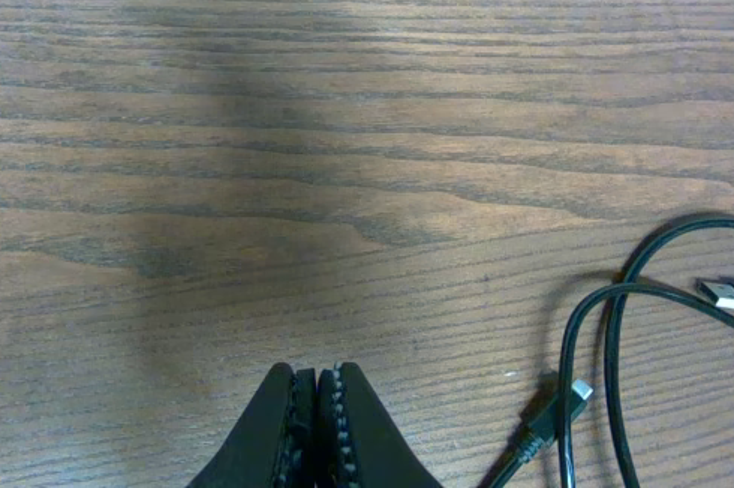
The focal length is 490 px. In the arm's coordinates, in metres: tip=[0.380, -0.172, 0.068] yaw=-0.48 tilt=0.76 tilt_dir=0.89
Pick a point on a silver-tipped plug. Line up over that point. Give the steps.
Silver-tipped plug: pixel (727, 294)
Going straight down, the gripper lands at: (273, 378)
Offset right in the image: about 0.186 m
Offset up in the image: about 0.033 m
Image right, in the arm's axes = (cos(yaw), sin(yaw)) = (cos(-0.48), sin(-0.48)) = (0.887, -0.462)
Image up, in the arm's axes = (-sin(yaw), cos(yaw)) = (0.462, 0.887)
Move = offset right * image right + offset up * image up = 0.186 * (0.887, -0.462) + 0.033 * (0.462, 0.887) = (0.180, -0.057) m
New position = tip + move = (0.380, -0.172) + (0.180, -0.057) = (0.560, -0.229) m
Distance to move = sqrt(0.180^2 + (-0.057)^2) = 0.189 m
Lined up already (within 0.02 m)? 0.189 >= 0.02, so no
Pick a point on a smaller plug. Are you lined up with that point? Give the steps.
Smaller plug: pixel (578, 391)
Going straight down, the gripper lands at: (273, 378)
Offset right in the image: about 0.113 m
Offset up in the image: about -0.004 m
Image right, in the arm's axes = (cos(yaw), sin(yaw)) = (cos(-0.48), sin(-0.48)) = (0.887, -0.462)
Image up, in the arm's axes = (-sin(yaw), cos(yaw)) = (0.462, 0.887)
Move = offset right * image right + offset up * image up = 0.113 * (0.887, -0.462) + (-0.004) * (0.462, 0.887) = (0.098, -0.056) m
New position = tip + move = (0.380, -0.172) + (0.098, -0.056) = (0.478, -0.228) m
Distance to move = sqrt(0.098^2 + (-0.056)^2) = 0.113 m
Lined up (within 0.02 m)? 0.113 >= 0.02, so no
